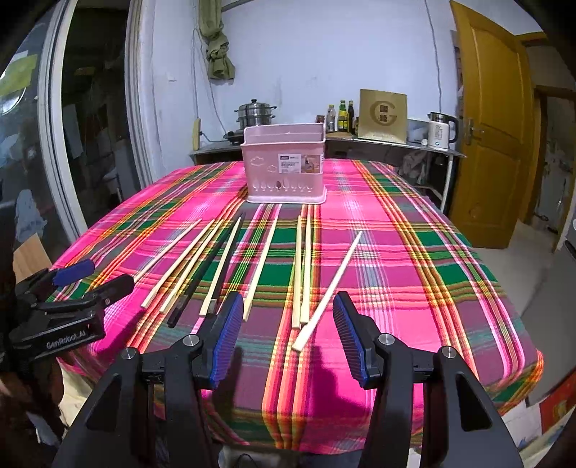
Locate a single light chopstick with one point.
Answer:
(329, 292)

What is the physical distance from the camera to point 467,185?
1117 mm

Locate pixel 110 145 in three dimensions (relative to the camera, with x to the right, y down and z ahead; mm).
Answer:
(-2351, -1282, 2048)

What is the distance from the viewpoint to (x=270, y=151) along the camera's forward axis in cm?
35.2

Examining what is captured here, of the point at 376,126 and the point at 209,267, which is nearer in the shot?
the point at 209,267

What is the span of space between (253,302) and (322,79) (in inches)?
68.89

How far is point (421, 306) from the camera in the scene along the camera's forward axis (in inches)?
7.00

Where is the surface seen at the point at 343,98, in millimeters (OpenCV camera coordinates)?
(433, -1083, 1389)

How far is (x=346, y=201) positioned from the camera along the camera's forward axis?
387mm

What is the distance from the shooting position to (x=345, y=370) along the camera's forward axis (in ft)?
0.452

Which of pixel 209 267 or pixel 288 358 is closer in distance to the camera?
pixel 288 358

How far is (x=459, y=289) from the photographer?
18.3 cm

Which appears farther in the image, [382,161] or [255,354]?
[382,161]

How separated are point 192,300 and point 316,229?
0.186 m

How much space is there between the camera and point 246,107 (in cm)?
129.3

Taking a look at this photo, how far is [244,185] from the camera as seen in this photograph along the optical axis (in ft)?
1.669

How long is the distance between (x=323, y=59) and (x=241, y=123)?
0.827 m

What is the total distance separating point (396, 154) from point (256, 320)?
1.679 metres
